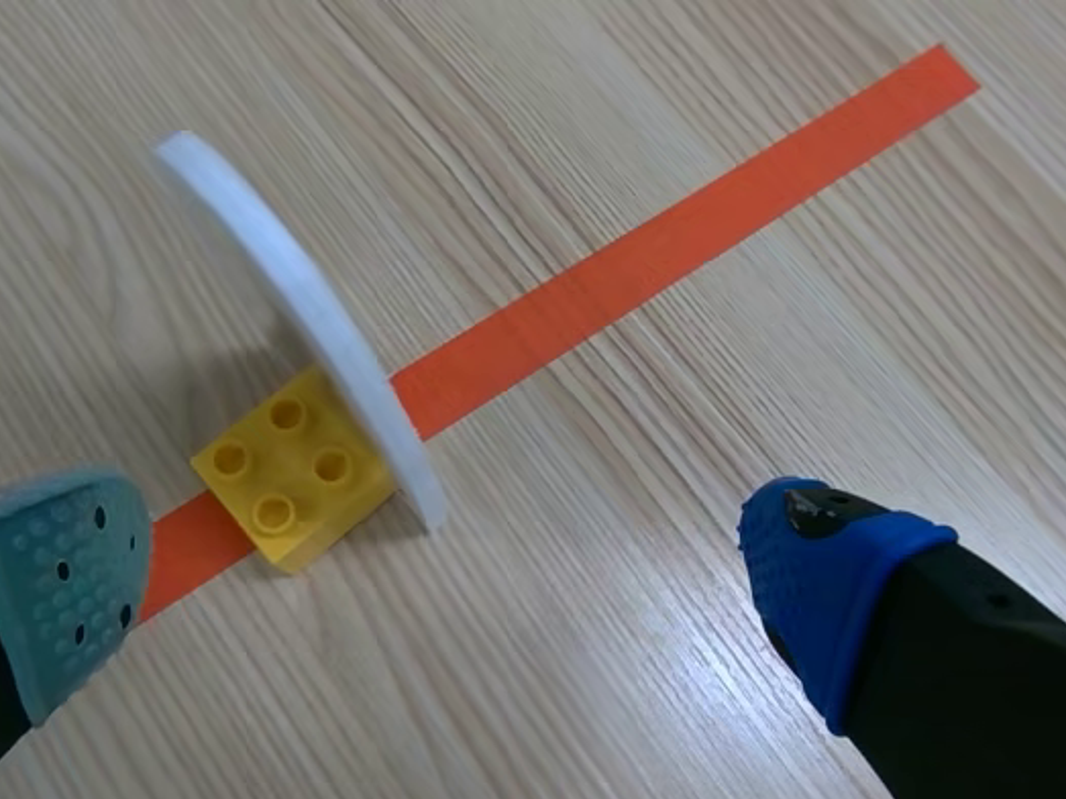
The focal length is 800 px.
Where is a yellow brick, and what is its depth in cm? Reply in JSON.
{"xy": [292, 469], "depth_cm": 17.9}
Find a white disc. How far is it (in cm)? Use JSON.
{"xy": [296, 284], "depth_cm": 10.3}
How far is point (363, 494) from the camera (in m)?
0.182
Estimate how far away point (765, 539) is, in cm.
11.2
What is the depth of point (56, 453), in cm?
19.8
